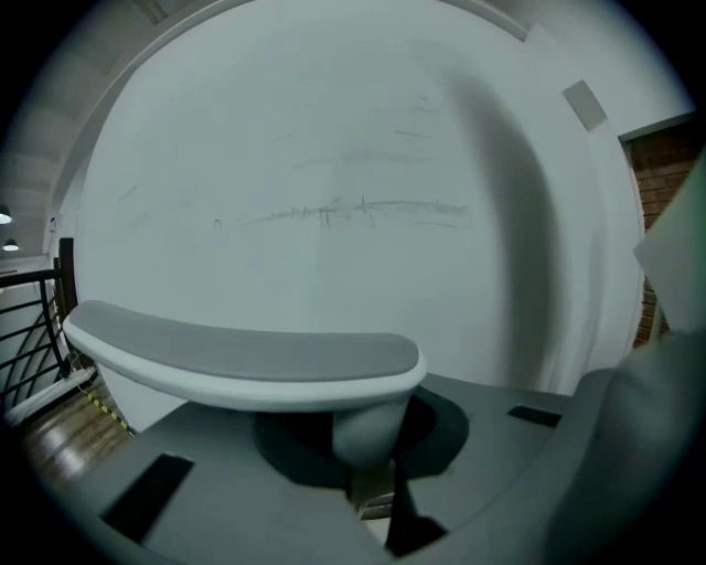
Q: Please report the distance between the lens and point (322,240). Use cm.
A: around 20.3 centimetres
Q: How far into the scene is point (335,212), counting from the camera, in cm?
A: around 19.9 centimetres
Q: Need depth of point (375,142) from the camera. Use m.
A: around 0.189 metres
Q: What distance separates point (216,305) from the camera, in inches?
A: around 8.1 inches
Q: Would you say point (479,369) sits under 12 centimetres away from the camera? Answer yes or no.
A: no
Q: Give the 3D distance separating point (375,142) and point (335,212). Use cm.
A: around 11.7 centimetres
